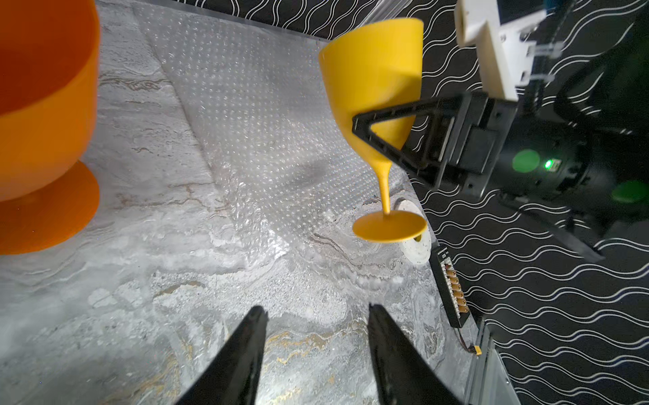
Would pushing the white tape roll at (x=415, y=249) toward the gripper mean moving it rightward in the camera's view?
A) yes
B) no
B
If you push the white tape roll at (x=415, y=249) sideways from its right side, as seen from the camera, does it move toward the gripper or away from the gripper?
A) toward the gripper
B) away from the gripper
A
